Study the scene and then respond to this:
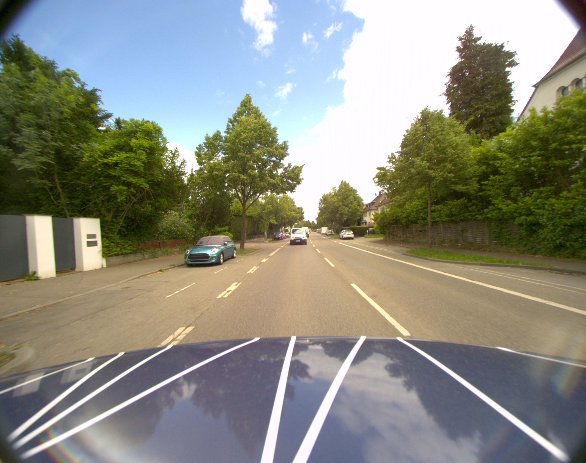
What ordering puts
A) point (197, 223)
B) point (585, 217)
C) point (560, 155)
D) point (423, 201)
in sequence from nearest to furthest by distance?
1. point (585, 217)
2. point (560, 155)
3. point (423, 201)
4. point (197, 223)

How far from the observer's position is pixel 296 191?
16.3 metres

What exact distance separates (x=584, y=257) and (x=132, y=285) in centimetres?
1606

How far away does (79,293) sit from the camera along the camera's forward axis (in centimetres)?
593

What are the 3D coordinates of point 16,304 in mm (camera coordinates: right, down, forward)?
(-6786, 1724, 5024)

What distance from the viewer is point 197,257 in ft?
31.1

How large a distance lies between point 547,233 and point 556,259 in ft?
3.67

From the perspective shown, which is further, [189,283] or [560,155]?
[560,155]

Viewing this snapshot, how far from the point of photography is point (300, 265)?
33.3 ft

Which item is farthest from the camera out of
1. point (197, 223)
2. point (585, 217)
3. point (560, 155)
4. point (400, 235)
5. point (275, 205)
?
point (275, 205)

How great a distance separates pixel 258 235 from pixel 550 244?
34.5 m

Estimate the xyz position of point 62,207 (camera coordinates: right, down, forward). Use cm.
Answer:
(-965, -109, 857)

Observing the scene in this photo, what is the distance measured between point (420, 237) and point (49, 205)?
23432mm

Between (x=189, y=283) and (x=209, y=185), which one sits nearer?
(x=189, y=283)

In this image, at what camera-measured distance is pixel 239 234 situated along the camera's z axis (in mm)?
29149

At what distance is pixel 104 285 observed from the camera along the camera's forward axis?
677 cm

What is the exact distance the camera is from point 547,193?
8534 millimetres

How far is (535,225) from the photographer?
8.76m

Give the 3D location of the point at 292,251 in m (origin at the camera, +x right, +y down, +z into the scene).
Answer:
(-0.14, 1.45, 17.36)

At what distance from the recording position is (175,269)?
31.6 ft

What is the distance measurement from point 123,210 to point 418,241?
68.4 feet

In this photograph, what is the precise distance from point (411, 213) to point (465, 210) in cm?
545

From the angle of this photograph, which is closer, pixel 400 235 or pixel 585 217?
pixel 585 217
